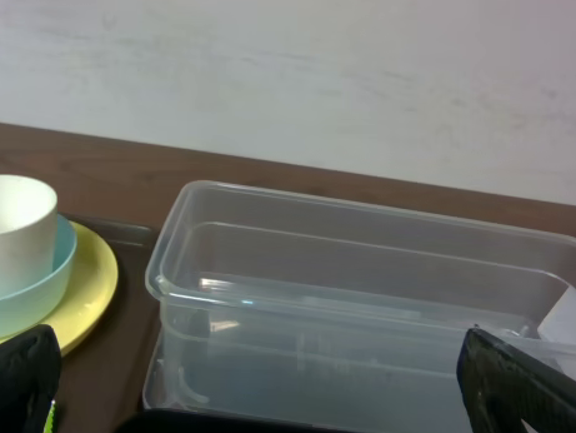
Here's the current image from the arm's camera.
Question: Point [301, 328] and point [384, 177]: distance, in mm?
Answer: 461 mm.

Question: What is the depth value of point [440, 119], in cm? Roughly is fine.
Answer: 60 cm.

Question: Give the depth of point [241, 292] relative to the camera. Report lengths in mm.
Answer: 341 mm.

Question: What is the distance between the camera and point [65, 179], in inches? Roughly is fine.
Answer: 18 in.

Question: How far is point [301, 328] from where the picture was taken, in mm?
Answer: 214 mm.

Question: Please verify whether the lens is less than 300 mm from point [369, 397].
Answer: Yes.

